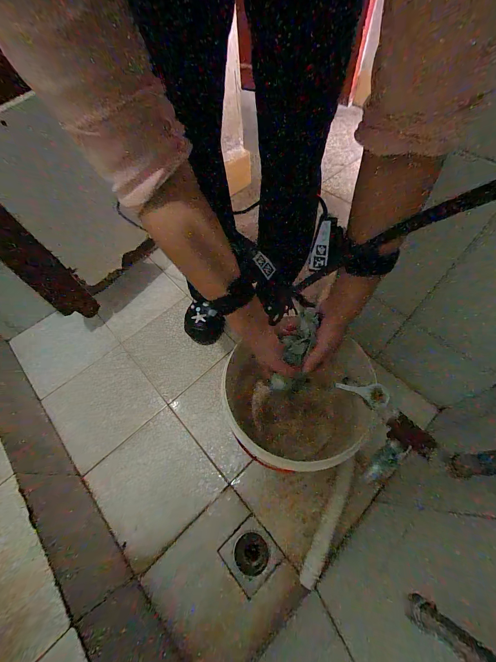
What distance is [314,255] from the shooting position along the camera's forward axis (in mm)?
348

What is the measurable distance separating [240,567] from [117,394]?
0.503 meters

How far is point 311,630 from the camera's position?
48.9 cm

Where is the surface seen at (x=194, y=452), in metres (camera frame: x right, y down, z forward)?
(-0.134, 0.303, 0.676)

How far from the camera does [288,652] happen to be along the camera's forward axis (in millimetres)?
482

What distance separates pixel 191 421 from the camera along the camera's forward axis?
0.706 metres

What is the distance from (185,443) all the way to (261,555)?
0.945 ft

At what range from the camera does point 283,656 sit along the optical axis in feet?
1.578

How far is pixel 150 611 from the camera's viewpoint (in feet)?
1.691

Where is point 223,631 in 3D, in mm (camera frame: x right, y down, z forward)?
(-46, 559, 503)

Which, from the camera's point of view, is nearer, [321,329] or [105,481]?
[321,329]

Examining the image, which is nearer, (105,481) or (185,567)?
(185,567)

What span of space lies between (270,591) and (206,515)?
0.185m

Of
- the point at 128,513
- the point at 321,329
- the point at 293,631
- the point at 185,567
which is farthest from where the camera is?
the point at 128,513

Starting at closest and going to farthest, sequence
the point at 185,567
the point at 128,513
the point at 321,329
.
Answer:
the point at 321,329 < the point at 185,567 < the point at 128,513

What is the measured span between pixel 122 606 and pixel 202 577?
0.155m

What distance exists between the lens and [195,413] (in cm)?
71.6

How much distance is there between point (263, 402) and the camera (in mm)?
435

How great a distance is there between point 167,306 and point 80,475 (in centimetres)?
50.2

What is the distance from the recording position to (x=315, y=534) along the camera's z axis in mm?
568

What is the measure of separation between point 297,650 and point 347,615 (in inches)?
4.25

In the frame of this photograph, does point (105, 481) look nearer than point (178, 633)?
No

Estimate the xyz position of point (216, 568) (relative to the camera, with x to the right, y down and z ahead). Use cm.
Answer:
(-6.5, 48.8, 55.6)
